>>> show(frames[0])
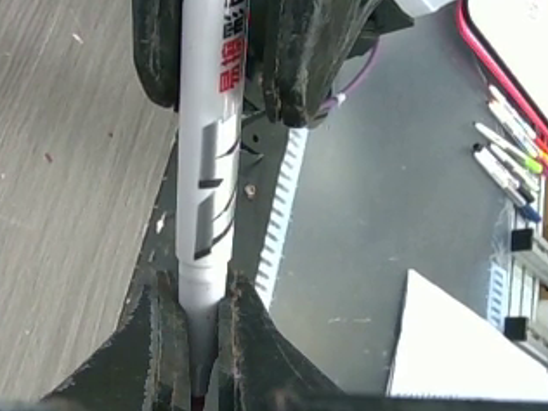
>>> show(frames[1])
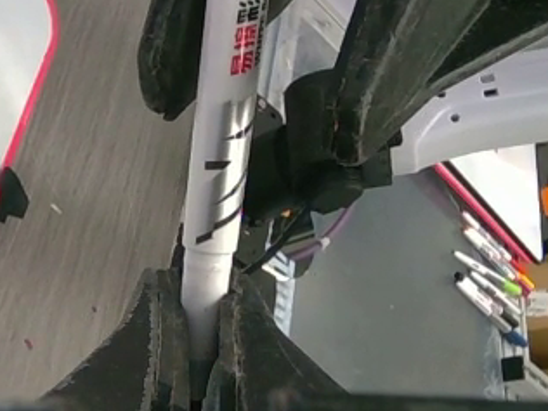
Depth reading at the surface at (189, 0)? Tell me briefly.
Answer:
I'd say 0.115 meters.
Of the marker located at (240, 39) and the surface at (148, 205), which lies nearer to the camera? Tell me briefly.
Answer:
The marker located at (240, 39) is the nearer one.
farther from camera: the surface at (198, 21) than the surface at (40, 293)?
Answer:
no
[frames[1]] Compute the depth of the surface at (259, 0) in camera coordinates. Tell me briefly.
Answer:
Depth: 0.108 meters.
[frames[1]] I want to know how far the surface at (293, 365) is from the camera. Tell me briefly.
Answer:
Estimated at 0.090 meters.
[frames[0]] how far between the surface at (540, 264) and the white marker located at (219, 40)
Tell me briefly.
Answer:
The distance is about 0.861 meters.
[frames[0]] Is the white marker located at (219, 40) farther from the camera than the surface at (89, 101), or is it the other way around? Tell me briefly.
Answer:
The surface at (89, 101) is the more distant one.
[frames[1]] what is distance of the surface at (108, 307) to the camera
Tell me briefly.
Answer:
0.425 meters or so.
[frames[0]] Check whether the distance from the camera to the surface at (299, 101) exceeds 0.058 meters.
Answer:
yes
